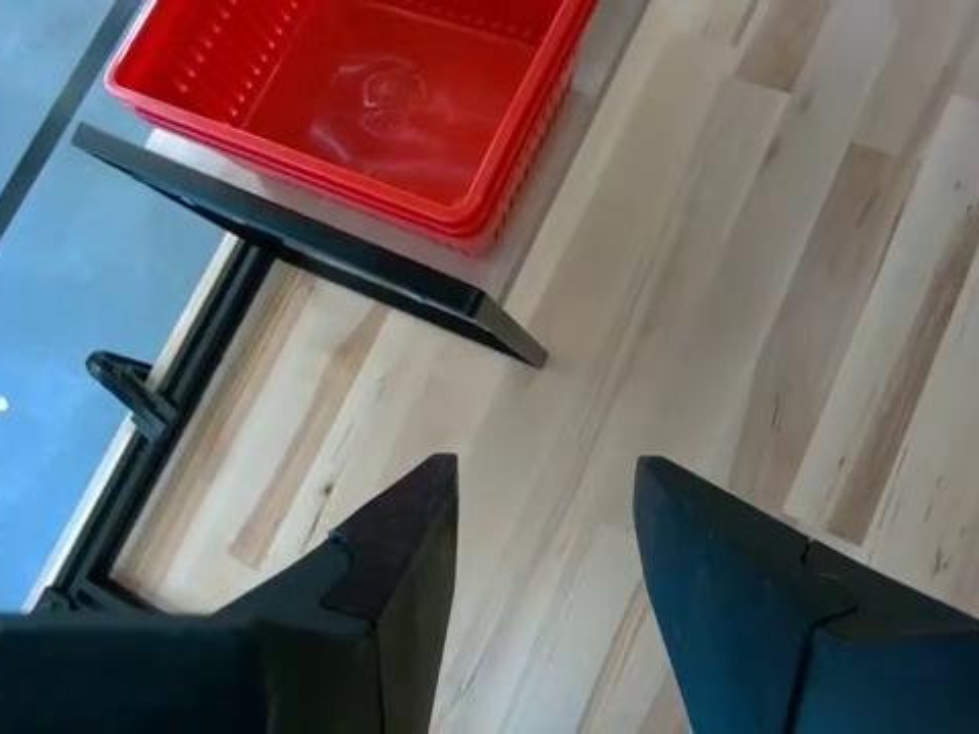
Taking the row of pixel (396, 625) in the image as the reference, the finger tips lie above it.
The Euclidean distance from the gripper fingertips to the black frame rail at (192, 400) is 40 centimetres.
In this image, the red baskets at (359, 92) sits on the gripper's left.
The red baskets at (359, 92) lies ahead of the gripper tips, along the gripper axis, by 23 centimetres.
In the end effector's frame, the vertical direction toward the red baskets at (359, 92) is up.
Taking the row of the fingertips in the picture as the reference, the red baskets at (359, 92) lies above it.
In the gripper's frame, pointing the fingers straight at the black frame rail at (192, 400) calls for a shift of 22 centimetres left and 11 centimetres down.
